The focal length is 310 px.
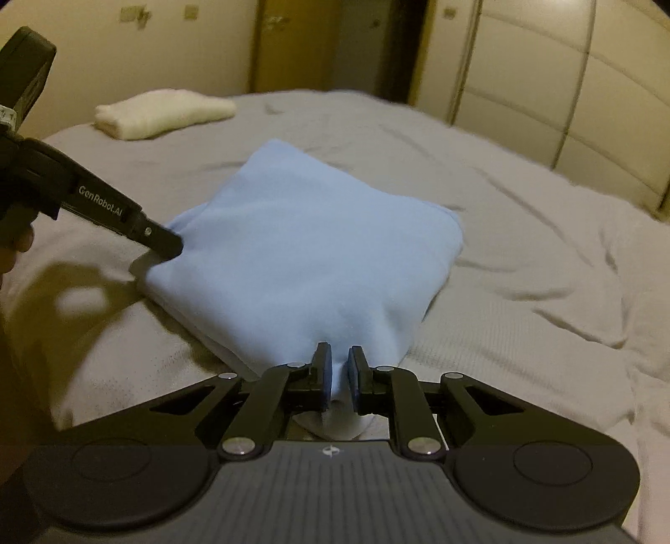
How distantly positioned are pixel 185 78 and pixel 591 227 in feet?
6.539

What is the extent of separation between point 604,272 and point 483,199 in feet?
0.876

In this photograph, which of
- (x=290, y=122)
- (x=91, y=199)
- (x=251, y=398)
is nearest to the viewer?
(x=251, y=398)

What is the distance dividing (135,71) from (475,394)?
189.1 cm

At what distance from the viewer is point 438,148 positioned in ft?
2.254

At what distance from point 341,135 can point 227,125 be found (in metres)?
0.277

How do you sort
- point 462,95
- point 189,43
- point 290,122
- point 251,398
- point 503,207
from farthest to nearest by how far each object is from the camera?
point 462,95, point 189,43, point 290,122, point 503,207, point 251,398

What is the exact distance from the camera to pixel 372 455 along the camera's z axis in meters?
0.056

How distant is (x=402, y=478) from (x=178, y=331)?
0.693 ft

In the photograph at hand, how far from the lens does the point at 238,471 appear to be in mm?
50

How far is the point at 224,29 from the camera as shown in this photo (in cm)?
132.8

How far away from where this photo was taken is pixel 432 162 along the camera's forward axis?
24.39 inches

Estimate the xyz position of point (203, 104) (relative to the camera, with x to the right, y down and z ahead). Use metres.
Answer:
(-0.325, -0.449, 0.630)

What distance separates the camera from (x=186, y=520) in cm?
3.5

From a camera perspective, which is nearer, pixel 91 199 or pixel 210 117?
pixel 91 199

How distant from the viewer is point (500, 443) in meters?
0.053

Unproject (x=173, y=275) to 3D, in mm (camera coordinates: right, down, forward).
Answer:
(-118, -8, 207)

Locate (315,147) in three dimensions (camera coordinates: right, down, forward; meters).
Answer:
(-0.041, -0.289, 0.606)

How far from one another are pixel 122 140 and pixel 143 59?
1203 mm

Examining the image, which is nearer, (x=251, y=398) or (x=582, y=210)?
(x=251, y=398)

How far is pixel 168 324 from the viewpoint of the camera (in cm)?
21.9

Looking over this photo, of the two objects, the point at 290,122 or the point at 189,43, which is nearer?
the point at 290,122

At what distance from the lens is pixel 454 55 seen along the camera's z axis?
1.458m
